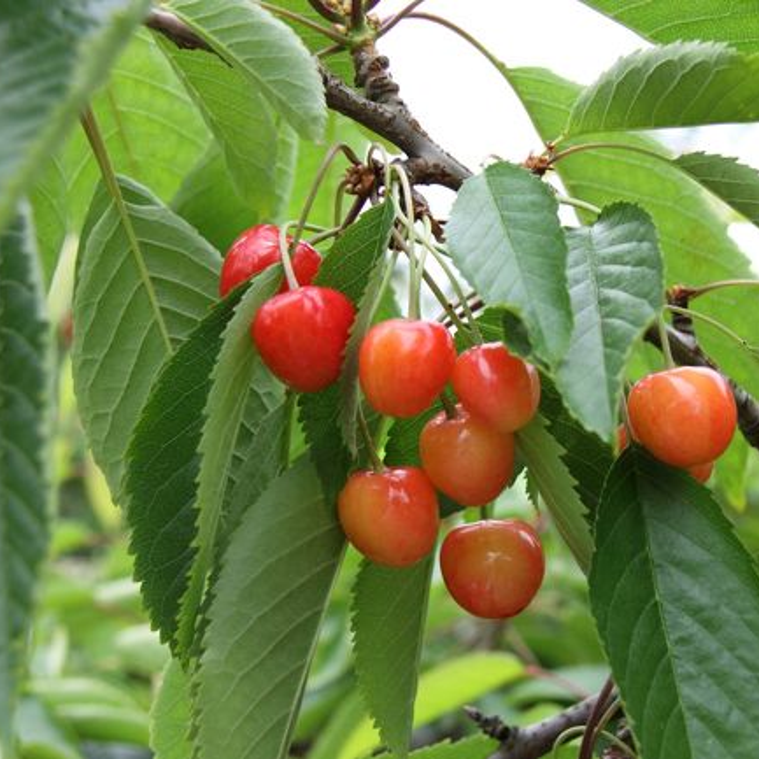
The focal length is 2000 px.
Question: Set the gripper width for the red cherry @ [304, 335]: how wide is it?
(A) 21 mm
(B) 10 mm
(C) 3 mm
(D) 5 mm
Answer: A

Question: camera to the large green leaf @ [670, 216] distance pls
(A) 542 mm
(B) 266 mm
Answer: A

